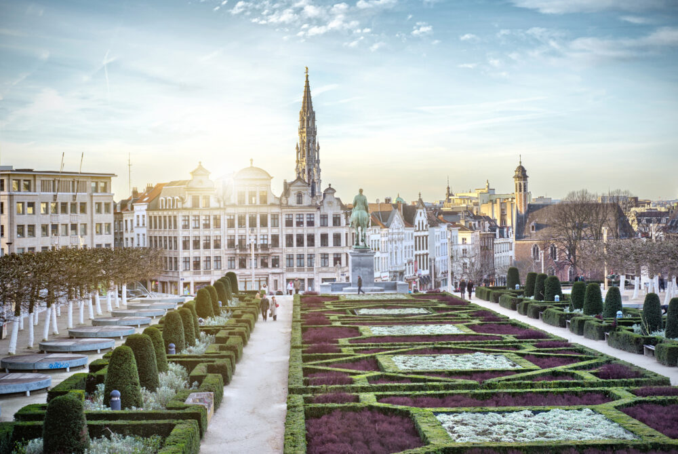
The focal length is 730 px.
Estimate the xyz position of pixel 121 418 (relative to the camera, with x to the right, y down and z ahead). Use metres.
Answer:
(-5.06, 4.45, 17.08)

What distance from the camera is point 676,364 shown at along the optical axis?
2652 cm

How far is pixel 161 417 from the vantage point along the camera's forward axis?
56.4 feet

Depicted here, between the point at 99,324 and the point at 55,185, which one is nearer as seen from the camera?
the point at 99,324

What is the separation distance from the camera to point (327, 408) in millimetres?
19375

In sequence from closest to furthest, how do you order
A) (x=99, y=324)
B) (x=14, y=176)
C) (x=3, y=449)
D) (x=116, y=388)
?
(x=3, y=449) < (x=116, y=388) < (x=99, y=324) < (x=14, y=176)

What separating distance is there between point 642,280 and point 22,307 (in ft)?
158

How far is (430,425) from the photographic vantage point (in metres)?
17.7

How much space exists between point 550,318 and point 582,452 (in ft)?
81.5

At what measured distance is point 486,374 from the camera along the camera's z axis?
938 inches

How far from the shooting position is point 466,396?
20.9 m

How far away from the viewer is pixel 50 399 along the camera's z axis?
61.8ft

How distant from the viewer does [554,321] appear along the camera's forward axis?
3925 centimetres

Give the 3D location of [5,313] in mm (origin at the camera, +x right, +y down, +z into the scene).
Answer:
(-15223, 3926, 33469)

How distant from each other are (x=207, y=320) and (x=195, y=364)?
37.2 feet

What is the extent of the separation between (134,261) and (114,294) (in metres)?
9.40

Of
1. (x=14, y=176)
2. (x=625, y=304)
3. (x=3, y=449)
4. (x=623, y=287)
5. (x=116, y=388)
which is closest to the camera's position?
(x=3, y=449)

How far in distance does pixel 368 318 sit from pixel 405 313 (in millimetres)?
3385

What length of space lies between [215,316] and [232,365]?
1217 cm

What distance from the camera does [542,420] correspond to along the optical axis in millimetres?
18406

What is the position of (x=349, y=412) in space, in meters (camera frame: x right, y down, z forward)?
(0.28, 4.86, 19.22)

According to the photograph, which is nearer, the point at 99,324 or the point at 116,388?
the point at 116,388

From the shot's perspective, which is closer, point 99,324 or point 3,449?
point 3,449
